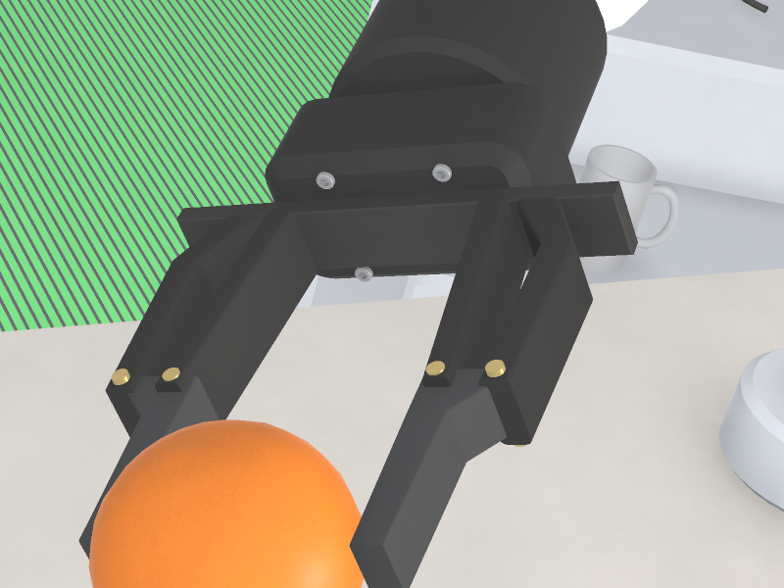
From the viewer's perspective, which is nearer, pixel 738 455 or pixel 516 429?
pixel 516 429

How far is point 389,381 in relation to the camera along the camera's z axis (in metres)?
0.841

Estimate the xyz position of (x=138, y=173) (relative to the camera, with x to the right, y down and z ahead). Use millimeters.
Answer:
(-316, -150, 2628)

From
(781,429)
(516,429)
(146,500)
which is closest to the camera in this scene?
(146,500)

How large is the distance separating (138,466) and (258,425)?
0.028 meters

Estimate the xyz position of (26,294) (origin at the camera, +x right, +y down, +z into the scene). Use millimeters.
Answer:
(-410, 1, 2362)

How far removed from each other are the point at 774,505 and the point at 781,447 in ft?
0.089

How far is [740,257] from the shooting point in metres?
2.199

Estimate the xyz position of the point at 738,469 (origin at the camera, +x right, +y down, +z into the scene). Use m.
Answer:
(0.138, 0.070, 0.838)

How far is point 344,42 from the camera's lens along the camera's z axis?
3.057m

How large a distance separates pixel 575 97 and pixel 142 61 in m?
2.328

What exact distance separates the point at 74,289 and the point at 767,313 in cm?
153.2

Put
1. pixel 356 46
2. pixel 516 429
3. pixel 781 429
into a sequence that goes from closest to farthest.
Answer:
pixel 516 429 < pixel 356 46 < pixel 781 429

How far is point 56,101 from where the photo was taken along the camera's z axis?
2726 millimetres

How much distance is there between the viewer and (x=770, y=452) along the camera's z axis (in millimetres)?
822

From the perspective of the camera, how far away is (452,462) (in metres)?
0.486

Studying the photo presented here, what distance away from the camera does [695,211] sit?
2.258 metres

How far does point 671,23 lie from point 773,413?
1168 mm

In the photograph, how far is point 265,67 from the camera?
2.938 m

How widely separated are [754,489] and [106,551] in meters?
0.429

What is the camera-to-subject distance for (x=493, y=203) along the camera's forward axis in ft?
1.760

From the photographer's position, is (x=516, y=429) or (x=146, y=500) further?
(x=516, y=429)
